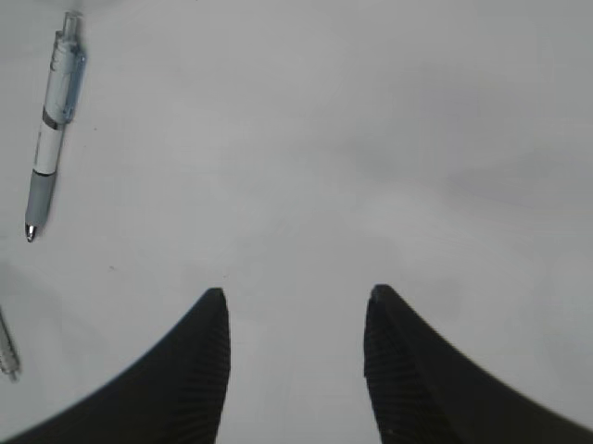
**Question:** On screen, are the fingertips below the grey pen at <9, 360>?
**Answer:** no

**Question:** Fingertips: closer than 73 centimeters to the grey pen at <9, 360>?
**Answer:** yes

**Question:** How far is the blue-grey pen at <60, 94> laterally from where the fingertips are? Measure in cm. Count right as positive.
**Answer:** -12.6

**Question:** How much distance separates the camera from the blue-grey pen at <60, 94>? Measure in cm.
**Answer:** 25.3

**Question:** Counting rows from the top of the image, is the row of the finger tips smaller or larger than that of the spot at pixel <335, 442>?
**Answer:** smaller

